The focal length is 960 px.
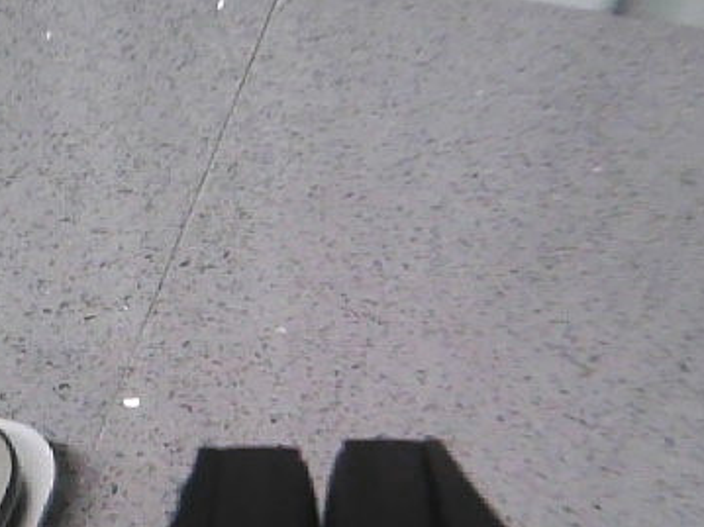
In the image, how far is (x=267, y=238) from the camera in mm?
388

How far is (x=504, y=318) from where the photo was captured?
37.6cm

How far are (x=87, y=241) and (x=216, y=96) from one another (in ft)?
0.325

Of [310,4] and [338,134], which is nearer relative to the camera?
[338,134]

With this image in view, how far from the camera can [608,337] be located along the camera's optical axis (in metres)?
0.376

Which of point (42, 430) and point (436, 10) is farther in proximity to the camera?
point (436, 10)

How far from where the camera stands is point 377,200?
40.7 cm

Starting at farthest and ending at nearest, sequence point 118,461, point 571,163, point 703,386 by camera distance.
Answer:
point 571,163 > point 703,386 > point 118,461

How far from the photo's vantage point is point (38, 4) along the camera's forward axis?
1.519ft

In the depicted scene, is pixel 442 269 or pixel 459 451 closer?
pixel 459 451

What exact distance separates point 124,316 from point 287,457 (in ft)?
0.867

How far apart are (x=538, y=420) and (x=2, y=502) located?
183 mm

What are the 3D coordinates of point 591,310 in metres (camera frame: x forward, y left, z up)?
(0.383, -0.093, -0.018)

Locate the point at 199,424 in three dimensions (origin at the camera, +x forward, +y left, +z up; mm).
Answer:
(333, 53, -56)

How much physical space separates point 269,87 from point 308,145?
0.041 m

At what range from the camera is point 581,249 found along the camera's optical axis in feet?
1.319

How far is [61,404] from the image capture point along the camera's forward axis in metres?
0.332

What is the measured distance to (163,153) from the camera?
411mm

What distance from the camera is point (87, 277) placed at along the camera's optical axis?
0.367 meters

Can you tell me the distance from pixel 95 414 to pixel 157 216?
93 millimetres

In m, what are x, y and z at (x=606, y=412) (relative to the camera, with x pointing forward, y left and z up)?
(0.355, -0.091, -0.054)

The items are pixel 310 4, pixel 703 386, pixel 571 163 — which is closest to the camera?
pixel 703 386

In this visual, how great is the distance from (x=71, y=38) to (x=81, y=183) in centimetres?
9.3
